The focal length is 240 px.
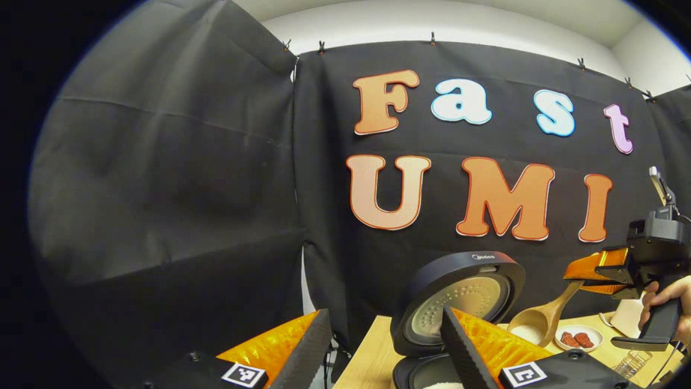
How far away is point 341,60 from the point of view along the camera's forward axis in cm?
99.0

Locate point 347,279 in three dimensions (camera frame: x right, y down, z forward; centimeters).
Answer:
(0.1, 44.3, 103.4)

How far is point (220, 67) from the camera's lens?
22.39 inches

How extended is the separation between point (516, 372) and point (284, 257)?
937 millimetres

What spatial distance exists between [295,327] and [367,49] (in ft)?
3.967

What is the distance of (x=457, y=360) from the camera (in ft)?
0.287

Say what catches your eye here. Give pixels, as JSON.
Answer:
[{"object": "wooden spoon", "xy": [537, 323]}]

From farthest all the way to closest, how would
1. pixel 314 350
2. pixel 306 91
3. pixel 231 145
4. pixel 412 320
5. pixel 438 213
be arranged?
pixel 306 91
pixel 438 213
pixel 231 145
pixel 412 320
pixel 314 350

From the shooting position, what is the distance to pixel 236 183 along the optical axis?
2.298ft

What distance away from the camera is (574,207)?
583 millimetres

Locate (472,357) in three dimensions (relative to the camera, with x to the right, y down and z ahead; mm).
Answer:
(53, 83, 71)

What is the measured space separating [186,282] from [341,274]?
72.6 centimetres

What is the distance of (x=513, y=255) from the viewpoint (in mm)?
683

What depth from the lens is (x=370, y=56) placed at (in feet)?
3.080

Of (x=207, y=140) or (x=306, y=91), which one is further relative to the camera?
(x=306, y=91)

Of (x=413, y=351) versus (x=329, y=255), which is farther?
(x=329, y=255)

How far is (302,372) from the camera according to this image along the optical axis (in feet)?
0.272

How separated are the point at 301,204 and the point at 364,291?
1.688 feet
